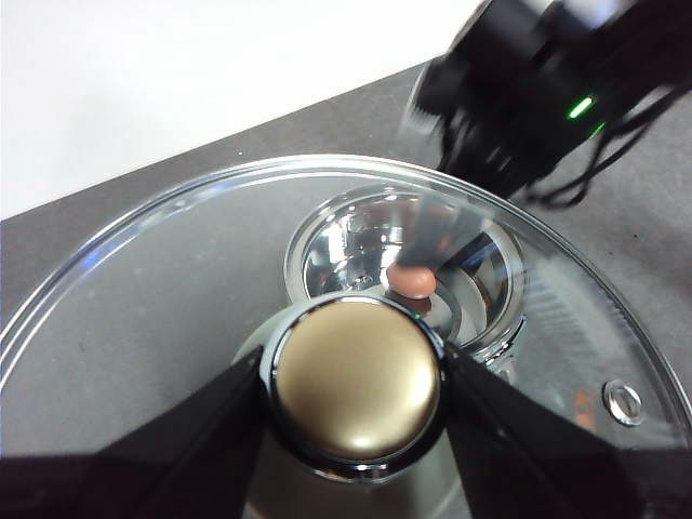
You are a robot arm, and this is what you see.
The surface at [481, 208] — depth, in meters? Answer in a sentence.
The distance between the lens and the surface at [481, 208] is 0.235 m.
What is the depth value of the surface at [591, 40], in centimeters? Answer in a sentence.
In camera coordinates, the surface at [591, 40] has a depth of 27.8 cm.
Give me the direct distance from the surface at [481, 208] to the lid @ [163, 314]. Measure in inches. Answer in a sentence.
The straight-line distance between the surface at [481, 208] and the lid @ [163, 314] is 18.7 in.
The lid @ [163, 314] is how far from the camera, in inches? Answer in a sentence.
Looking through the camera, the lid @ [163, 314] is about 23.6 in away.
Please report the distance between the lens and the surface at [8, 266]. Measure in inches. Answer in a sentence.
From the lens, the surface at [8, 266] is about 26.1 in away.
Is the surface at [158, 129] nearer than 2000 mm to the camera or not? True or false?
True
